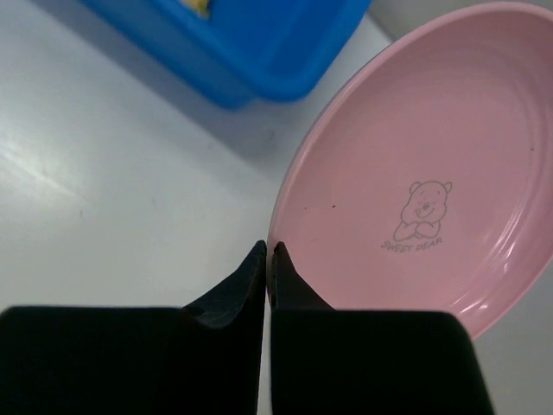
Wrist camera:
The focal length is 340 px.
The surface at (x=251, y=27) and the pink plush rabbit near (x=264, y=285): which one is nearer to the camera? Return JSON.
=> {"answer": null}
